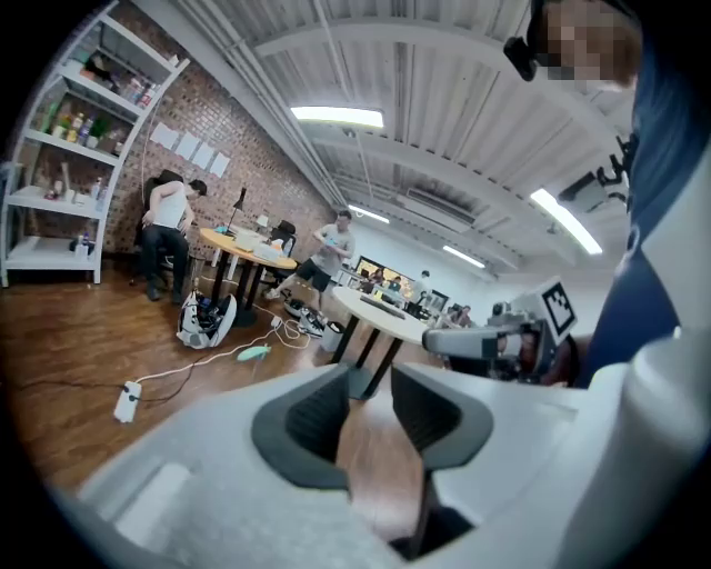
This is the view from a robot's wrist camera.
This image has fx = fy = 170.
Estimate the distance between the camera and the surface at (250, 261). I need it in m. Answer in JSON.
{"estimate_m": 1.25}
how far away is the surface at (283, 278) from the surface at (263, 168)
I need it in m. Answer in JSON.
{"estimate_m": 1.88}
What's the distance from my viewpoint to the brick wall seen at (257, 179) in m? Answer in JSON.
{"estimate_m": 2.21}
